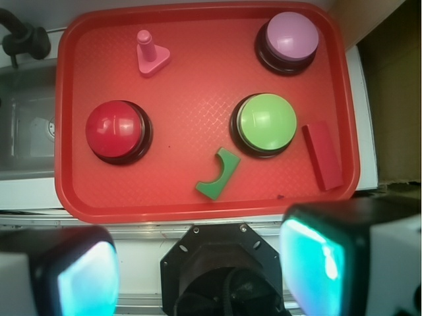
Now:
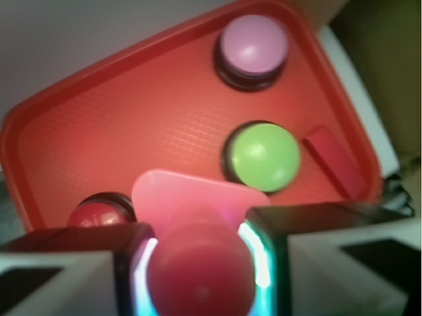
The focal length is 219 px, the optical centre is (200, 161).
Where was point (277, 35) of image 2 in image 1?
[312, 36]
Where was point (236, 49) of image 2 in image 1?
[277, 34]
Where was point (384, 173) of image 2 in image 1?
[362, 185]
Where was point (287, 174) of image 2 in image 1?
[280, 141]
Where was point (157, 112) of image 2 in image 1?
[197, 60]
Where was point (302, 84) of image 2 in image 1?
[320, 85]
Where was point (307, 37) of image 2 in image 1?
[337, 50]
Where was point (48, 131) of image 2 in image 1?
[106, 42]
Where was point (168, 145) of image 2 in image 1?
[195, 88]
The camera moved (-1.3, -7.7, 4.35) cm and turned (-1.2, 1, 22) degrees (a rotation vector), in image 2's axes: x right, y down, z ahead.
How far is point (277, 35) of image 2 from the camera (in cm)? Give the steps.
In image 1: (312, 36)
Lens distortion: too large to triangulate
Depth by eye: about 23.0 cm
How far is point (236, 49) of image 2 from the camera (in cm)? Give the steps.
In image 1: (277, 34)
Lens distortion: too large to triangulate
Depth by eye: about 22.8 cm
